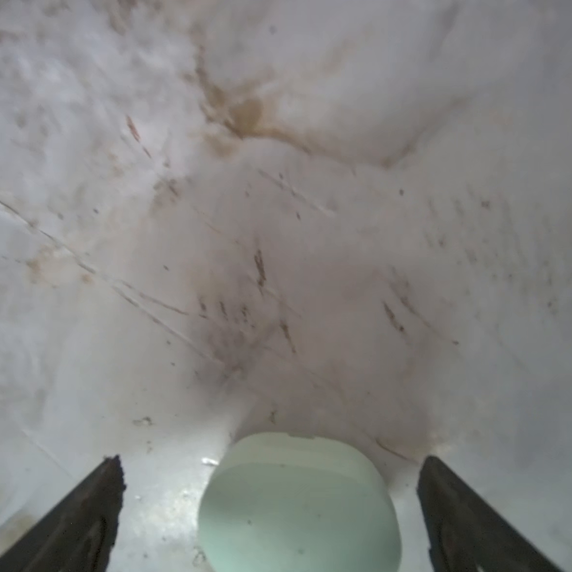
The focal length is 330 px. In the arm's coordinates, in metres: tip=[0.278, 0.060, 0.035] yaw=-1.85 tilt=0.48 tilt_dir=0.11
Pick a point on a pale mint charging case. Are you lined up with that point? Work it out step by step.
Pale mint charging case: at (299, 511)
Where the gripper would land: (268, 475)
Gap right in the image ≈ 0.009 m
Gap up in the image ≈ -0.009 m
Image right, in the arm's axes = (cos(yaw), sin(yaw)) = (cos(-1.85), sin(-1.85)) = (-0.276, -0.961)
Image up, in the arm's axes = (-sin(yaw), cos(yaw)) = (0.961, -0.276)
Move = gap right × image right + gap up × image up = 0.009 × (-0.276, -0.961) + (-0.009) × (0.961, -0.276) = (-0.011, -0.006) m
Goal = tip + move = (0.278, 0.060) + (-0.011, -0.006) = (0.267, 0.054) m
Distance to move = √((-0.011)² + (-0.006)²) = 0.013 m
Lined up (within 0.02 m)? 0.013 < 0.02, so yes
